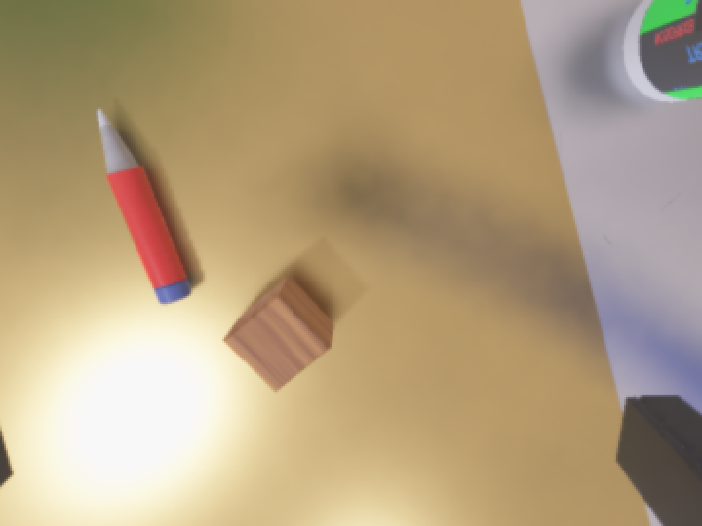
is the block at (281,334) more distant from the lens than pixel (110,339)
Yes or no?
No.

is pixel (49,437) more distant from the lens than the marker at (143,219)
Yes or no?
Yes.

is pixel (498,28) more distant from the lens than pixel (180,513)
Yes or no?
No.

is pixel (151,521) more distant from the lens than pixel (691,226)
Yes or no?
Yes.

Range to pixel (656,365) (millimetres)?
295

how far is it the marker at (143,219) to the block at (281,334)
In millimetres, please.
86

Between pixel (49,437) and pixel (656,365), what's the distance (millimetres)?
353

